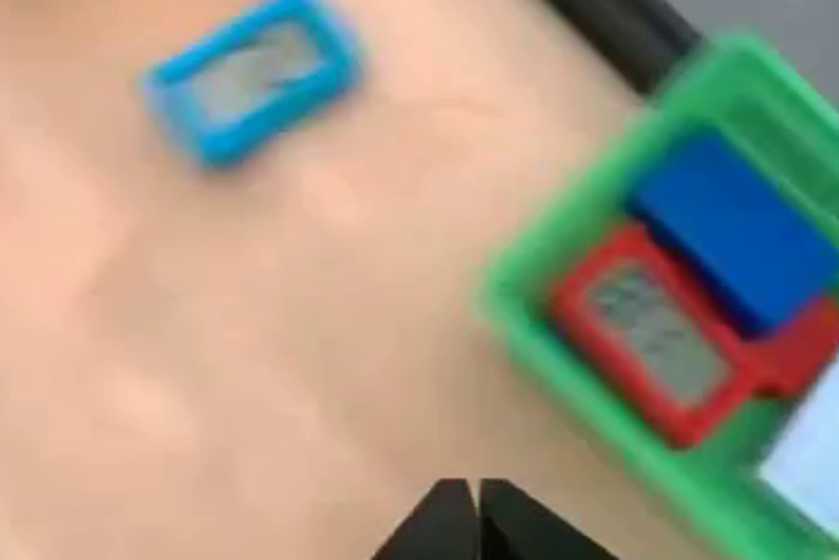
Q1. Were the photo reflected across its vertical midline, where would the blue block at [717, 215] end up, left or right?
A1. left

Q2. Would the blue block at [717, 215] mostly fit inside a crop of the image's right half?
A2. yes

